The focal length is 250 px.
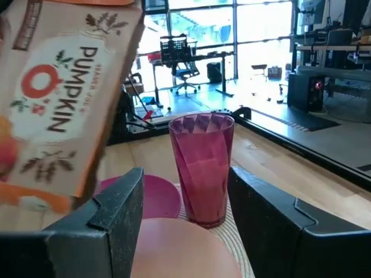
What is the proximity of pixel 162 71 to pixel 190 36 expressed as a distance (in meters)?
0.856

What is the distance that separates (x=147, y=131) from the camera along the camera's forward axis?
2.593 feet

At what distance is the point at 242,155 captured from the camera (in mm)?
610

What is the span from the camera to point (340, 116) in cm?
330.4

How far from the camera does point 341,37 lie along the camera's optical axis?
3036mm

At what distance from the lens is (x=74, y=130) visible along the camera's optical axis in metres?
0.214

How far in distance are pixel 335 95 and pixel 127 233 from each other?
4379 mm

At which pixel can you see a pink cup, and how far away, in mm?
(201,167), 343 mm

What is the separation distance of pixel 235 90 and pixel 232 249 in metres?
4.641

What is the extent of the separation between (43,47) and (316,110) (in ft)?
12.633

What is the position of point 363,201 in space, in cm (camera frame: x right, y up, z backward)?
(28.4, -10.0, -42.0)

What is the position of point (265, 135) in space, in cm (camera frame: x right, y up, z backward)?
(21.8, 0.9, -70.6)

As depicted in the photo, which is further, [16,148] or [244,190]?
[16,148]

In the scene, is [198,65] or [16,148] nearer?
[16,148]

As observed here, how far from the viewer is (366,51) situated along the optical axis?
277.6cm

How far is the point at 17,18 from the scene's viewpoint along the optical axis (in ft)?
0.818

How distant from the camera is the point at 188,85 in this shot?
4675mm
